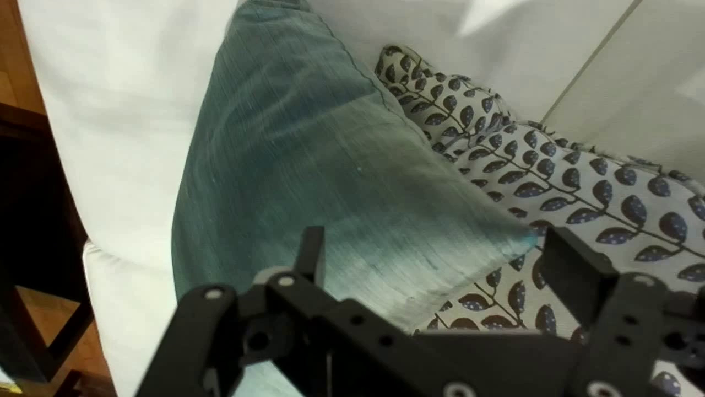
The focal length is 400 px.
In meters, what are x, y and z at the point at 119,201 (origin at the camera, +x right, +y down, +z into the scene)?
(-0.358, 0.002, 0.616)

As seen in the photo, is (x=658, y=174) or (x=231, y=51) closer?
(x=658, y=174)

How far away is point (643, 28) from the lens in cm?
38.8

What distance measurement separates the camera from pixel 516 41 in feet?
1.38

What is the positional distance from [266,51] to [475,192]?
232mm

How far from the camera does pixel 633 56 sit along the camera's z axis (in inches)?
15.79

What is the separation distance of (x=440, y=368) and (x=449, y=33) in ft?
1.34

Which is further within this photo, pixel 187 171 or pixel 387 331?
pixel 187 171

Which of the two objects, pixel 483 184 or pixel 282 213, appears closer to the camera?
pixel 282 213

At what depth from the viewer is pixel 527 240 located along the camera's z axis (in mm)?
184

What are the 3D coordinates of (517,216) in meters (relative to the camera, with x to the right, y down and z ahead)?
(0.112, 0.011, 0.278)

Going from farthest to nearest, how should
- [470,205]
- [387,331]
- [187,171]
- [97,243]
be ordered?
[97,243] > [187,171] > [470,205] > [387,331]

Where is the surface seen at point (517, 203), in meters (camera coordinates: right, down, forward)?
(0.115, 0.002, 0.286)

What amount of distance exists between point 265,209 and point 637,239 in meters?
0.23

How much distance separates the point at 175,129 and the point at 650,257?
506 mm

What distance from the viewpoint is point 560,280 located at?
145 mm

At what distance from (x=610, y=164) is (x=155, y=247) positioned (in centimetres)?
66.0

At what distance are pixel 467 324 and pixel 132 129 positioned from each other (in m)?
0.47

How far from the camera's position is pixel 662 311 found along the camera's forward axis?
9.9 centimetres

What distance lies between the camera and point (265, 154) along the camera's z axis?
285 millimetres

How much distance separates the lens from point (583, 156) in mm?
296

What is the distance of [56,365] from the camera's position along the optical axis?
135.3cm

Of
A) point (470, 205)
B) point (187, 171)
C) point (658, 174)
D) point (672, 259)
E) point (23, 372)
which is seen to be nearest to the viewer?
point (470, 205)
